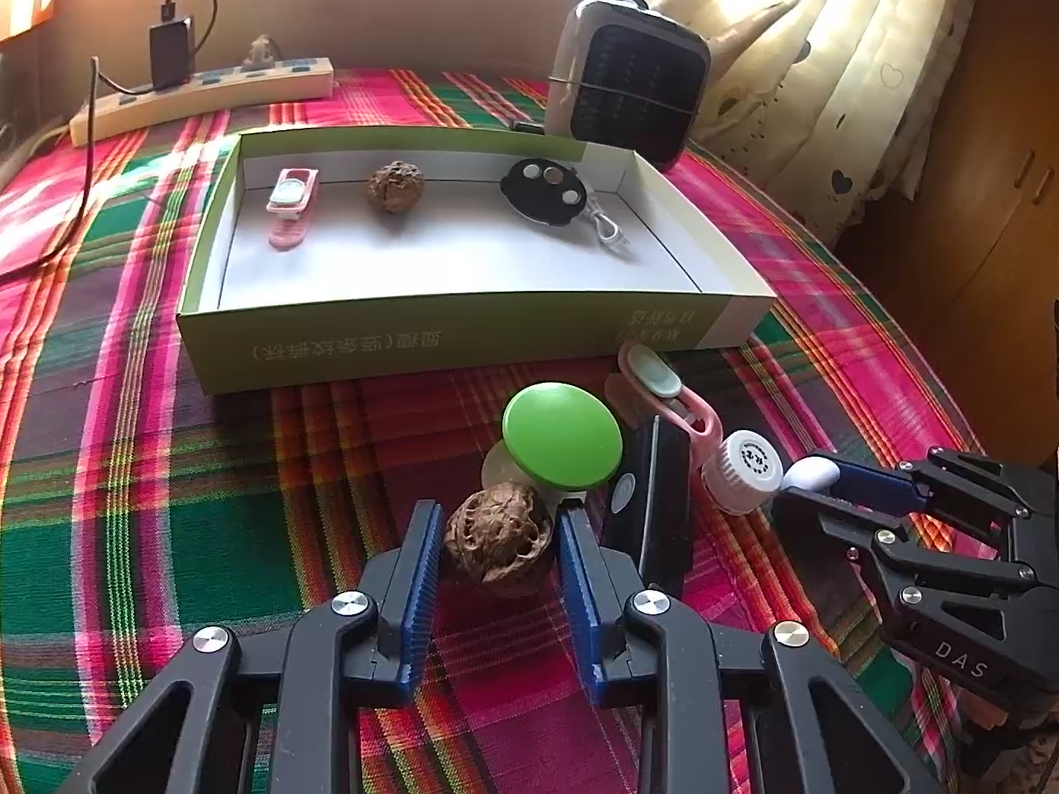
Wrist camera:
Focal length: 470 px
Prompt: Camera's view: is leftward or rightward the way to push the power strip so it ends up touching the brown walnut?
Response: Rightward.

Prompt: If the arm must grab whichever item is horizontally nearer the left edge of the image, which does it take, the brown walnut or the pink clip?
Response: The pink clip.

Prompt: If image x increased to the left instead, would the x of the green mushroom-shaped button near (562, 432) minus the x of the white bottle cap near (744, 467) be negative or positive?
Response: Positive.

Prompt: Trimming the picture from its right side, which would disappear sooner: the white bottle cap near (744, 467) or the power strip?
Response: The white bottle cap.

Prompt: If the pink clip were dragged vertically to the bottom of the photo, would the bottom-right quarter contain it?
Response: No.

